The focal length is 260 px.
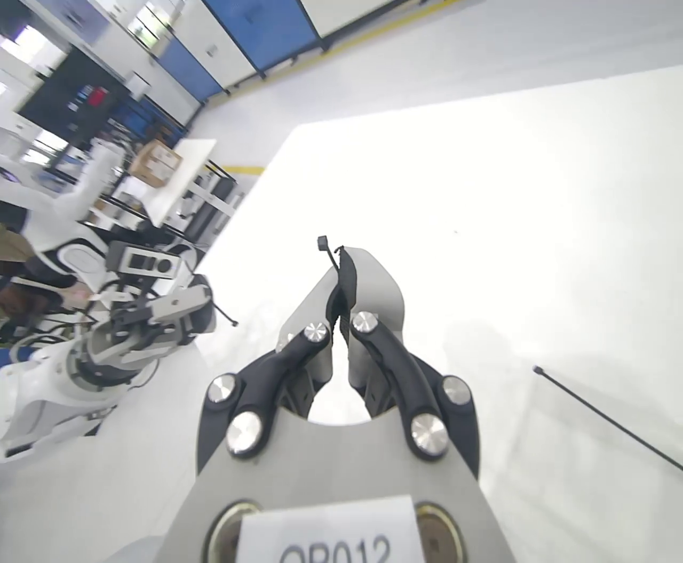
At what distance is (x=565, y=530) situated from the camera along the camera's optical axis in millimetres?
158

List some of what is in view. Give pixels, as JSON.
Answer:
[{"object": "black zip tie", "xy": [332, 257]}]

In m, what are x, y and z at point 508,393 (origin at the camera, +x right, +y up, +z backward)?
(0.138, -0.104, -0.203)

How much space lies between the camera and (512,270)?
0.240 m

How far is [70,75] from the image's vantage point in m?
2.791

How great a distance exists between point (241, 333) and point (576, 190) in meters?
0.484

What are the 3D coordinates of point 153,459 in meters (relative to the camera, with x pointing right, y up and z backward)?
(-1.216, -1.203, -1.490)

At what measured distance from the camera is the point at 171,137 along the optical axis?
3.893 metres

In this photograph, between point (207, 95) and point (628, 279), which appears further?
point (207, 95)

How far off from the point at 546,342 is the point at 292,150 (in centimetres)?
62.9

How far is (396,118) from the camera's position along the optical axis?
442 mm

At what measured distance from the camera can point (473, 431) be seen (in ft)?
0.203

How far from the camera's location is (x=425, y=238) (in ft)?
1.002

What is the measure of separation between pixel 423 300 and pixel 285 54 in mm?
3633

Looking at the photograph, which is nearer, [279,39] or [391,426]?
[391,426]

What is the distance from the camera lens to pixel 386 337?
0.266ft

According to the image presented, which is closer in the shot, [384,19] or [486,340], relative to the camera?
[486,340]

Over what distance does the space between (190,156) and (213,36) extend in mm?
2829
